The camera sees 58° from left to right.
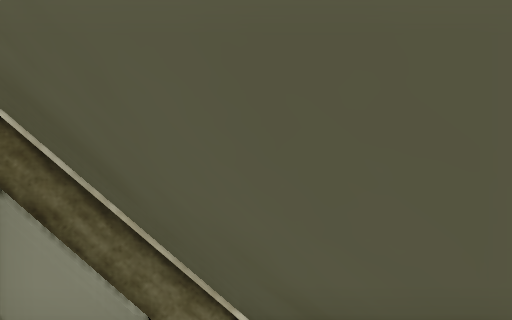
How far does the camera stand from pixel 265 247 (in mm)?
374

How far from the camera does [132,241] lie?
886 millimetres

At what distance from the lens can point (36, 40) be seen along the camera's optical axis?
14.05 inches

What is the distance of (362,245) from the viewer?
0.809 ft

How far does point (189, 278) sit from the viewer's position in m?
0.88

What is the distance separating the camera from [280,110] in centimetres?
19.7

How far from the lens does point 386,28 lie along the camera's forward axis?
0.13 m

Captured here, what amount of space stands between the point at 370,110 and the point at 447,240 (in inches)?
2.74

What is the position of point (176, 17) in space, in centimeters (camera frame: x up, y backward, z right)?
(6.0, -19.5, -3.3)

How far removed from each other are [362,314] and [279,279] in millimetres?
103

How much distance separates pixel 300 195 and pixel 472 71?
5.56 inches

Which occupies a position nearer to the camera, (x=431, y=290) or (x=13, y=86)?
(x=431, y=290)

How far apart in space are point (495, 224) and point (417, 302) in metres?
0.11

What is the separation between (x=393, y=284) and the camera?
25.9cm

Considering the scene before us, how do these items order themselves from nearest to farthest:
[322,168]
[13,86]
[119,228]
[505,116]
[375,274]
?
[505,116] < [322,168] < [375,274] < [13,86] < [119,228]

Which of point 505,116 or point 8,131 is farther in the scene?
point 8,131

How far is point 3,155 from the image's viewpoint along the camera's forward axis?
2.942 feet

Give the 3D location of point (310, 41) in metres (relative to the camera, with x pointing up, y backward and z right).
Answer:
(0.039, -0.151, 0.018)

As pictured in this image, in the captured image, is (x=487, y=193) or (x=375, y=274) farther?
(x=375, y=274)

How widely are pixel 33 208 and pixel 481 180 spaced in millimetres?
880

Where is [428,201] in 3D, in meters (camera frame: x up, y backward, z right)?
(-0.016, -0.176, 0.065)

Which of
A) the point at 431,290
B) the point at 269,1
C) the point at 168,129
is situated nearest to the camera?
the point at 269,1

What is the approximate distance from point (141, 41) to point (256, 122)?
74 mm
